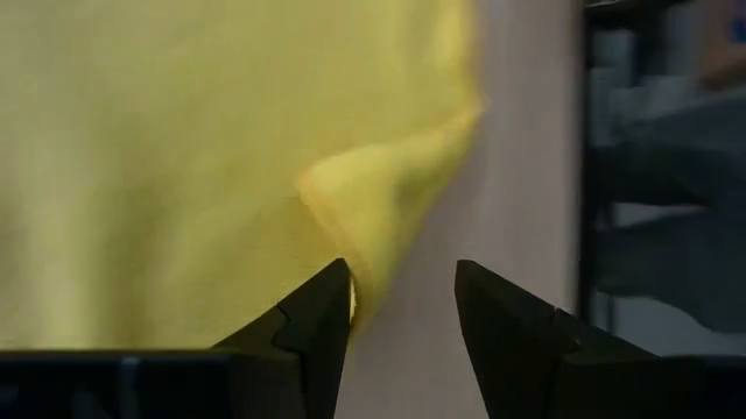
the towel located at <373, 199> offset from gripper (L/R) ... left 11 millimetres
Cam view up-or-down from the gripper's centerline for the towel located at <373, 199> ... up
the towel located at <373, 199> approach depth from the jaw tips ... 38 millimetres
